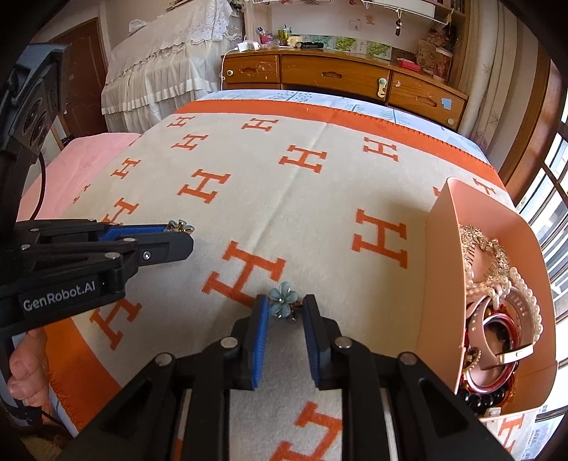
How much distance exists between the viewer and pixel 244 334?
8.7cm

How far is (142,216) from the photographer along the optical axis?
18.4 cm

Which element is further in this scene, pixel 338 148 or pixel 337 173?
pixel 338 148

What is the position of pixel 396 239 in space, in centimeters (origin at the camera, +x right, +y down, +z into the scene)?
(8.9, -0.4, 15.8)

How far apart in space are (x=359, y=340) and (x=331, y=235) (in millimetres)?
80

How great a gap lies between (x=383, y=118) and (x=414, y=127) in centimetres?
6.3

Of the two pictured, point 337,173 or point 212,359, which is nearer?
point 212,359

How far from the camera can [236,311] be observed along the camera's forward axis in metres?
0.129

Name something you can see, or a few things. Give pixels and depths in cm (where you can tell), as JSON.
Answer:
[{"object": "red bangle", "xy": [504, 340]}, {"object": "pink organizer box", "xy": [444, 269], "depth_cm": 10.9}]

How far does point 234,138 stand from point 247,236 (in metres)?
0.171

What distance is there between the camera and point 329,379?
6.3 cm

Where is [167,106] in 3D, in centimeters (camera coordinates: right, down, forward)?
(-76.7, -89.6, 104.9)

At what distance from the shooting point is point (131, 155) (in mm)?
268

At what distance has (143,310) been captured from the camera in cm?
12.8

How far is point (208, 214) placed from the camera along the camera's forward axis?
0.586ft

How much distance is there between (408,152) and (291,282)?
0.239m

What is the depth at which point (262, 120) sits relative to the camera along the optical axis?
29.3cm

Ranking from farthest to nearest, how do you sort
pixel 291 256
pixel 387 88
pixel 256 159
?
pixel 387 88 > pixel 256 159 > pixel 291 256
